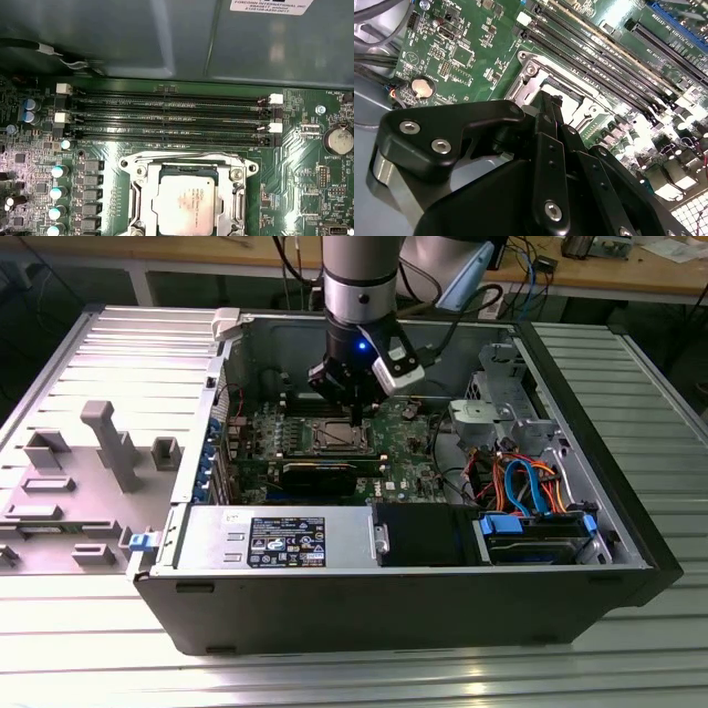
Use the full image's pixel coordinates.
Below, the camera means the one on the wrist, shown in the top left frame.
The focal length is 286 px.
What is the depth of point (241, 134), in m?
0.212
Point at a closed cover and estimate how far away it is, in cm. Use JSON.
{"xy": [144, 197], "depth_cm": 20.1}
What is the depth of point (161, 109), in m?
0.210
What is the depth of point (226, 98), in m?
0.213
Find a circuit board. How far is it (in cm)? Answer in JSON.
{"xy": [315, 202], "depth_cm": 21.5}
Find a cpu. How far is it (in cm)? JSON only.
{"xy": [186, 204], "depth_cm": 20.1}
